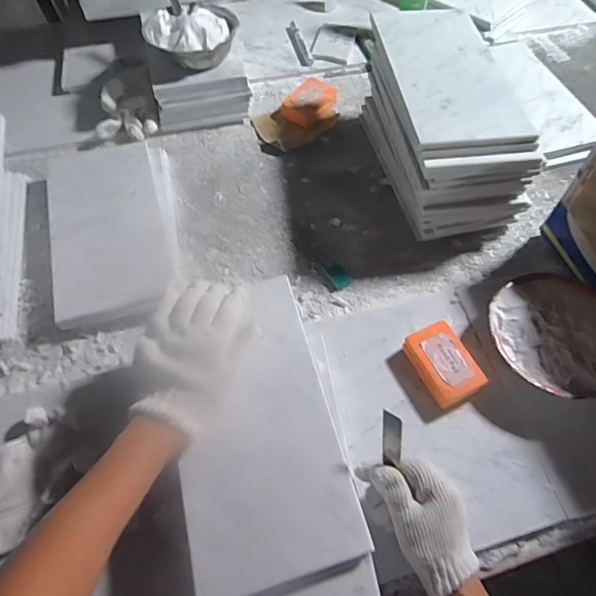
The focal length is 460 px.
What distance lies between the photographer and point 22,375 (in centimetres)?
59.1

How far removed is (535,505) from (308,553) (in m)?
0.26

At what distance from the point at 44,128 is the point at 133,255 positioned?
14.39 inches

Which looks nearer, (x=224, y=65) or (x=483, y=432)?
(x=483, y=432)

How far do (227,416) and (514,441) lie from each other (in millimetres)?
327

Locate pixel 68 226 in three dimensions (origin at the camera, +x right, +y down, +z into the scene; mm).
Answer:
(-318, -99, 670)

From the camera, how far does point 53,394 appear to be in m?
0.56

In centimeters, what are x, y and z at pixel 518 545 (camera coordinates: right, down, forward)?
(23.4, 26.2, 46.5)

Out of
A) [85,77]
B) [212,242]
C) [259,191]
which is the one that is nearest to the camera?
[212,242]

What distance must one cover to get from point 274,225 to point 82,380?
1.123 ft

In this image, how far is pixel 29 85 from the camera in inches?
35.15

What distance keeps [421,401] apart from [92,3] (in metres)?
0.89

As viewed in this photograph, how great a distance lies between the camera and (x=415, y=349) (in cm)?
55.7

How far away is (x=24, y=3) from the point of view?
5.923 feet

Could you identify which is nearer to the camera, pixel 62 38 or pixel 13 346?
pixel 13 346

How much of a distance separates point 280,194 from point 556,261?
44.0 centimetres

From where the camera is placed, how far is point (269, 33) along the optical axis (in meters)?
1.00

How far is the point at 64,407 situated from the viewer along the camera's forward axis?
1.750 feet

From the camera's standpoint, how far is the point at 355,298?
25.33 inches

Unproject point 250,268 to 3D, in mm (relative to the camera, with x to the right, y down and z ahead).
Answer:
(-66, -42, 671)

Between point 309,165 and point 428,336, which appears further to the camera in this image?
point 309,165

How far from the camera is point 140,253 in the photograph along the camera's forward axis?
65.0 centimetres

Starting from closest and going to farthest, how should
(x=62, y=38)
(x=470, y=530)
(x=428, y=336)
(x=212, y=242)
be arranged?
(x=470, y=530) < (x=428, y=336) < (x=212, y=242) < (x=62, y=38)
